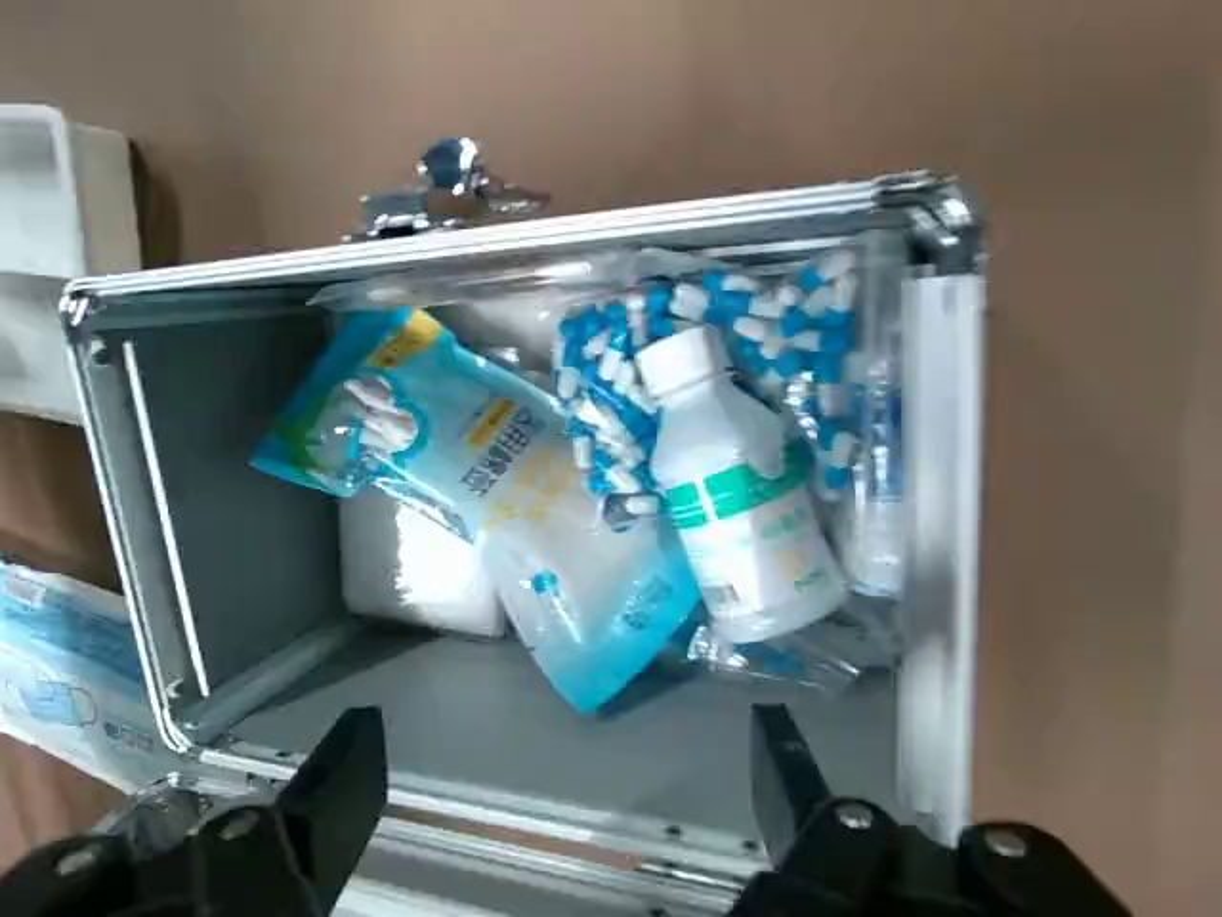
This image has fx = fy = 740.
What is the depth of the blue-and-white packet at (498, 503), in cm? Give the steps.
True size ≈ 17.2 cm
Edge pixels: (315, 365), (673, 636)
Size in the image = sqrt((673 - 315)^2 + (636 - 365)^2) = 449 px
Depth = focal length * true size / size in the image = 740 * 17.2 / 449 = 28.3 cm
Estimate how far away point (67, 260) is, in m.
0.341
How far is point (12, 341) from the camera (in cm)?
40.6
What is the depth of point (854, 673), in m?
0.252
